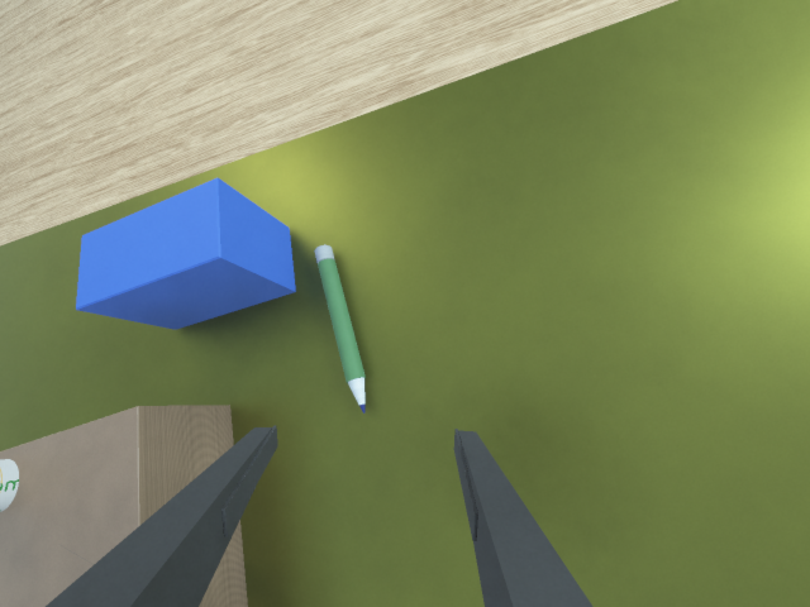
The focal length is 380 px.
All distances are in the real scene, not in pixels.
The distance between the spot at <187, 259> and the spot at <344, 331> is 0.10 m.
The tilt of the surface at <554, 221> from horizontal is 0 deg.
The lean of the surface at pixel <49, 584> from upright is 90 deg.
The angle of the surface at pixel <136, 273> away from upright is 90 deg.
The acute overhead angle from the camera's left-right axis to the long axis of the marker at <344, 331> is 72 deg.
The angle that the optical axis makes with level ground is 67 deg.
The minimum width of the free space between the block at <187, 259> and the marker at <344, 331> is 0.02 m.
